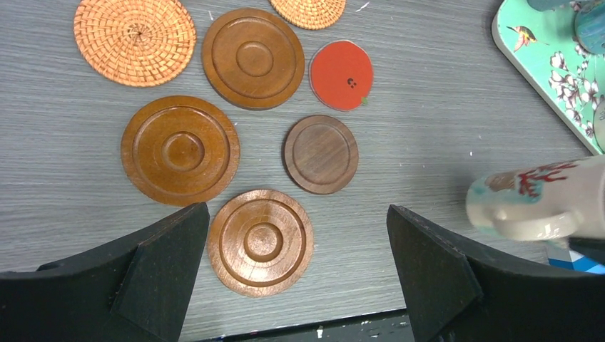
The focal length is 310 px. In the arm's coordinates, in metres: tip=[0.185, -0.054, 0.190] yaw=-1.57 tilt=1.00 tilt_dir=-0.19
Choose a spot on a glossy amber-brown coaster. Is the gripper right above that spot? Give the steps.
Glossy amber-brown coaster: at (261, 228)
Going straight down, the gripper lands at: (249, 206)
Offset right in the image ≈ 0.013 m
Offset up in the image ≈ -0.023 m
Image right, in the arm's axes = (cos(yaw), sin(yaw)) = (cos(-1.57), sin(-1.57)) = (0.001, -1.000)
Image up, in the arm's axes = (-sin(yaw), cos(yaw)) = (1.000, 0.001)
Move = offset right × image right + offset up × image up = 0.013 × (0.001, -1.000) + (-0.023) × (1.000, 0.001) = (-0.023, -0.013) m
Goal = tip + move = (0.185, -0.054) + (-0.023, -0.013) = (0.162, -0.067) m
Length of the move = √((-0.023)² + (-0.013)²) = 0.026 m
Lined up (within 0.02 m)? 0.026 ≥ 0.02, so no
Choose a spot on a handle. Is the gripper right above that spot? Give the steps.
Handle: at (555, 227)
Going straight down, the gripper lands at: (249, 206)
Offset right in the image ≈ 0.235 m
Offset up in the image ≈ -0.018 m
Image right, in the arm's axes = (cos(yaw), sin(yaw)) = (cos(-1.57), sin(-1.57)) = (0.001, -1.000)
Image up, in the arm's axes = (-sin(yaw), cos(yaw)) = (1.000, 0.001)
Move = offset right × image right + offset up × image up = 0.235 × (0.001, -1.000) + (-0.018) × (1.000, 0.001) = (-0.018, -0.235) m
Goal = tip + move = (0.185, -0.054) + (-0.018, -0.235) = (0.167, -0.289) m
Length of the move = √((-0.018)² + (-0.235)²) = 0.236 m
Lined up (within 0.02 m)? 0.236 ≥ 0.02, so no
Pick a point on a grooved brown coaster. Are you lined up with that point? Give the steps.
Grooved brown coaster: at (252, 55)
Going straight down, the gripper lands at: (249, 206)
Offset right in the image ≈ 0.001 m
Offset up in the image ≈ 0.162 m
Image right, in the arm's axes = (cos(yaw), sin(yaw)) = (cos(-1.57), sin(-1.57)) = (0.001, -1.000)
Image up, in the arm's axes = (-sin(yaw), cos(yaw)) = (1.000, 0.001)
Move = offset right × image right + offset up × image up = 0.001 × (0.001, -1.000) + 0.162 × (1.000, 0.001) = (0.162, -0.001) m
Goal = tip + move = (0.185, -0.054) + (0.162, -0.001) = (0.347, -0.055) m
Length of the move = √(0.162² + (-0.001)²) = 0.162 m
Lined up (within 0.02 m)? 0.162 ≥ 0.02, so no
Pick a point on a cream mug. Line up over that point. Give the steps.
Cream mug: at (536, 203)
Going straight down, the gripper lands at: (249, 206)
Offset right in the image ≈ 0.247 m
Offset up in the image ≈ 0.002 m
Image right, in the arm's axes = (cos(yaw), sin(yaw)) = (cos(-1.57), sin(-1.57)) = (0.001, -1.000)
Image up, in the arm's axes = (-sin(yaw), cos(yaw)) = (1.000, 0.001)
Move = offset right × image right + offset up × image up = 0.247 × (0.001, -1.000) + 0.002 × (1.000, 0.001) = (0.002, -0.247) m
Goal = tip + move = (0.185, -0.054) + (0.002, -0.247) = (0.187, -0.301) m
Length of the move = √(0.002² + (-0.247)²) = 0.247 m
Lined up before the move (within 0.02 m)? 0.247 ≥ 0.02, so no
